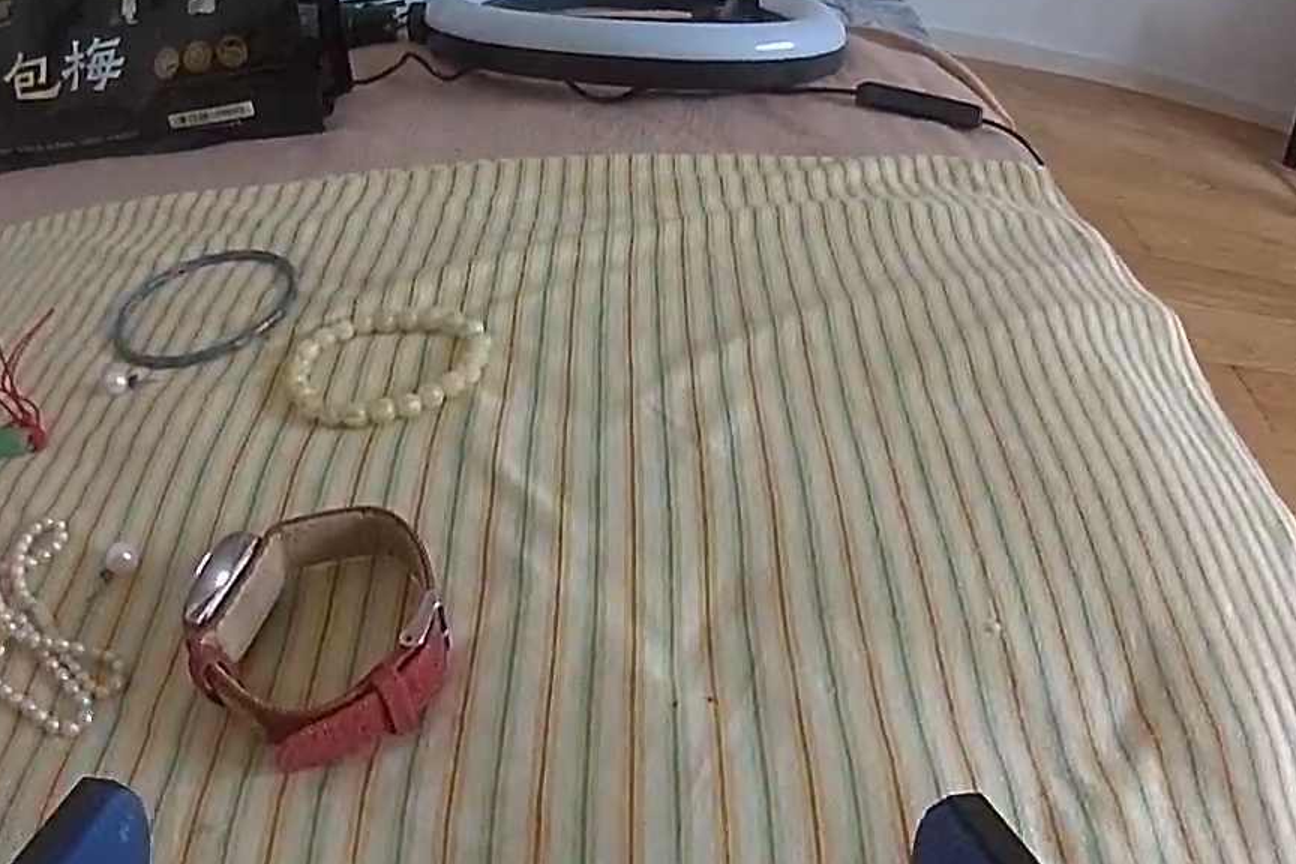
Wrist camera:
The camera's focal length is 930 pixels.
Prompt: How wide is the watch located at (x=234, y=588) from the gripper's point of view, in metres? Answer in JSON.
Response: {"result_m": 0.057}

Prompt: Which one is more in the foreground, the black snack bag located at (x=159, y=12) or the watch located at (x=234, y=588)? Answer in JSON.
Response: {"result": "watch"}

